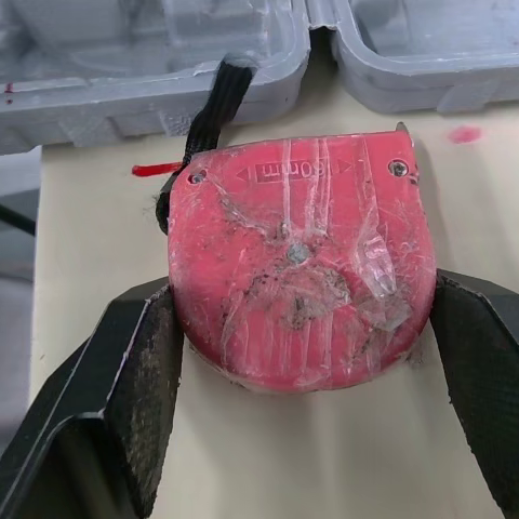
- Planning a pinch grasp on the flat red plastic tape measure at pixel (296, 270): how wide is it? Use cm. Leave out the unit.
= 5.7
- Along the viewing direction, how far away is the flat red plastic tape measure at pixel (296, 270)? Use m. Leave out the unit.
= 0.086
